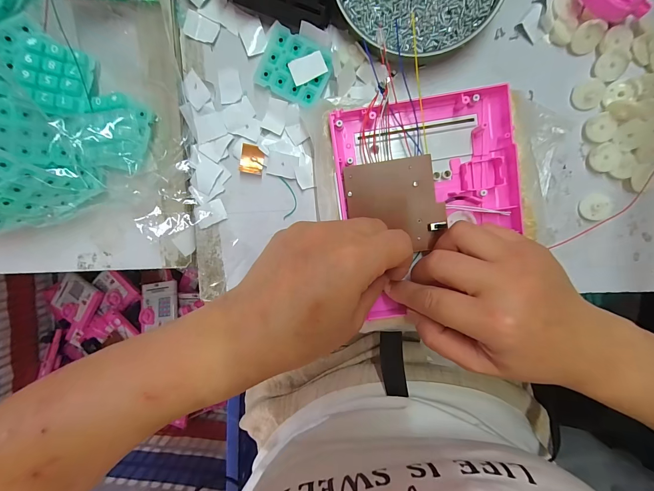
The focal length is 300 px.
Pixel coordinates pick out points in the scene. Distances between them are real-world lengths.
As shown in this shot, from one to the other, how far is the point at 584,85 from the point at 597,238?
133mm

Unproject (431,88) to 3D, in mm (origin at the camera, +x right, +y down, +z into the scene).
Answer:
(92, -138, 262)

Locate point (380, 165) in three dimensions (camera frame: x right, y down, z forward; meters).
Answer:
(0.042, -0.062, 0.232)

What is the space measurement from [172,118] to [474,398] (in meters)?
0.388

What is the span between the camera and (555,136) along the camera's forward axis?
25.5cm

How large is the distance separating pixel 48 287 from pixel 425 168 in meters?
1.259

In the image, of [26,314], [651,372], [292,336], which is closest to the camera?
[292,336]

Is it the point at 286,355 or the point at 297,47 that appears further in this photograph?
the point at 297,47

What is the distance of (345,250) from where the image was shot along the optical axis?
0.520 feet

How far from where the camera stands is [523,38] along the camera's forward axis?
0.823ft

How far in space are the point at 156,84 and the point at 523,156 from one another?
30.8cm

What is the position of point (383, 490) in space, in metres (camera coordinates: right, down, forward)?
(0.033, 0.141, 0.172)

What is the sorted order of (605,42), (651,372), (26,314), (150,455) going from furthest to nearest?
(26,314) > (150,455) > (605,42) > (651,372)

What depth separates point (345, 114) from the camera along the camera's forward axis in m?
0.231

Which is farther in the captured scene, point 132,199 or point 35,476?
point 132,199

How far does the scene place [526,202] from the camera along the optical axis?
0.225 m

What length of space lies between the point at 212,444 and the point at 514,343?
630mm

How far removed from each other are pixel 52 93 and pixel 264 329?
26.5 centimetres

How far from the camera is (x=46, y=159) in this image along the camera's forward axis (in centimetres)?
24.5

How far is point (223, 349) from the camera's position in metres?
0.157

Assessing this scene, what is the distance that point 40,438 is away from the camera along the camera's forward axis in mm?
160

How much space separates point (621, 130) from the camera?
0.823ft
